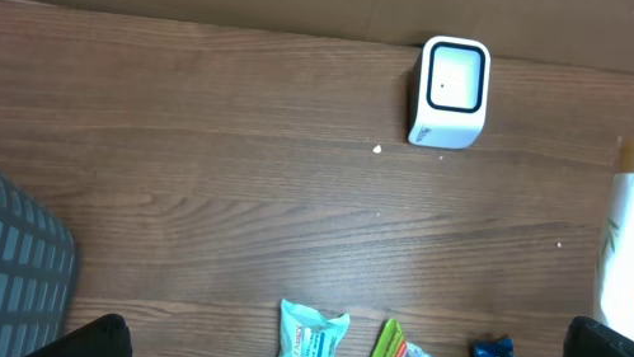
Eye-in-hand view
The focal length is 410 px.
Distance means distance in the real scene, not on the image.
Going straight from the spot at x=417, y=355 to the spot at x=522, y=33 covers 459 millimetres.
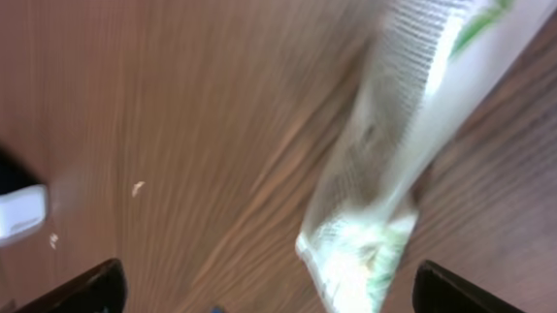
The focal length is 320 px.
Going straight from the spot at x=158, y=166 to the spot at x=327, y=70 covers 163 millimetres.
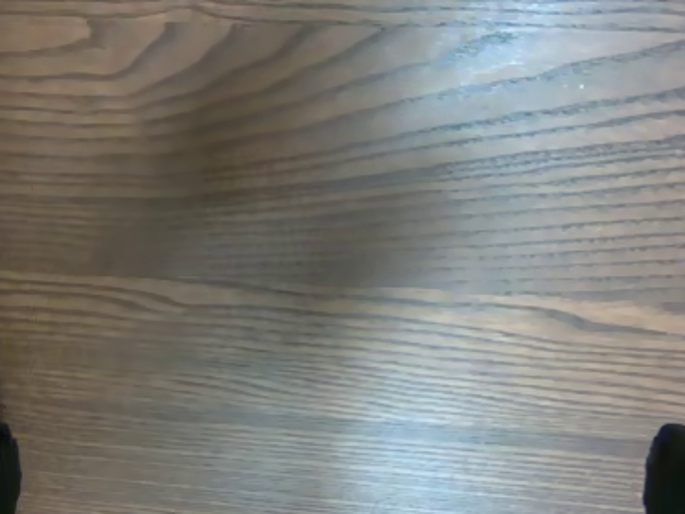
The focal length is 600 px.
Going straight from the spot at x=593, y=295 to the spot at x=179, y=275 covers 200 millimetres.
